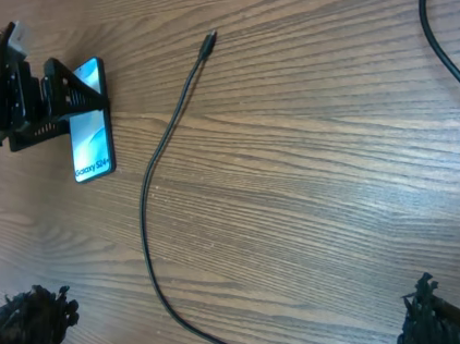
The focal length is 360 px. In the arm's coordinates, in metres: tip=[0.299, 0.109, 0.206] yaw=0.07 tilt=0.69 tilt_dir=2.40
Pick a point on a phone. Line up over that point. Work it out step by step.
Phone: pixel (89, 124)
Going straight down, the gripper lands at: (374, 236)
Gap right in the image ~ -0.345 m
Gap up in the image ~ 0.124 m
Image right, in the arm's axes = (cos(yaw), sin(yaw)) = (cos(0.07), sin(0.07)) = (0.998, 0.070)
Image up, in the arm's axes = (-sin(yaw), cos(yaw)) = (-0.070, 0.998)
Move = gap right * image right + gap up * image up = -0.345 * (0.998, 0.070) + 0.124 * (-0.070, 0.998) = (-0.353, 0.100) m
Goal = tip + move = (0.299, 0.109) + (-0.353, 0.100) = (-0.054, 0.209) m
Length of the move = sqrt((-0.353)**2 + 0.100**2) = 0.367 m
Lined up before moving (within 0.02 m)? 0.367 >= 0.02, so no
